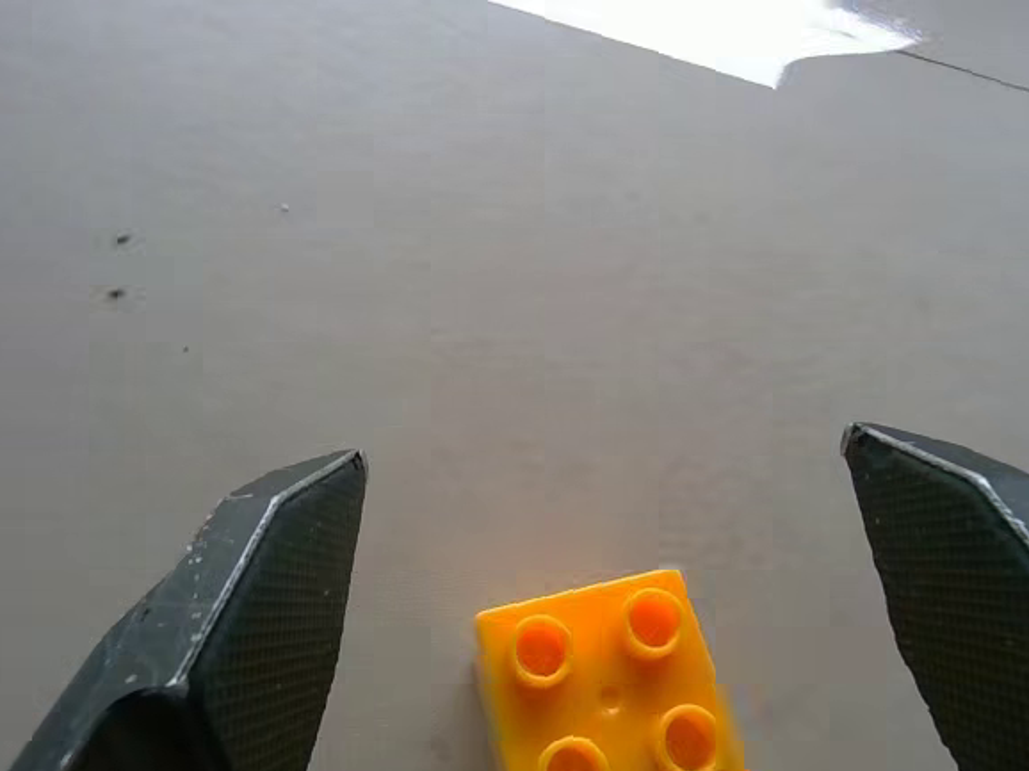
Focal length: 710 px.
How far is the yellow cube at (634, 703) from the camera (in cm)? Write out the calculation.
Physical size ≈ 3.4 cm
Edge pixels: (493, 739), (714, 684)
Size in pixels = √((714 - 493)² + (739 - 684)²) = 228 px
Distance = focal length × physical size / size in pixels = 710 × 3.4 / 228 = 10.6 cm
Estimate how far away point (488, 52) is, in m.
0.230
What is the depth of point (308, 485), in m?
0.082
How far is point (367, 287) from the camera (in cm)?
17.3
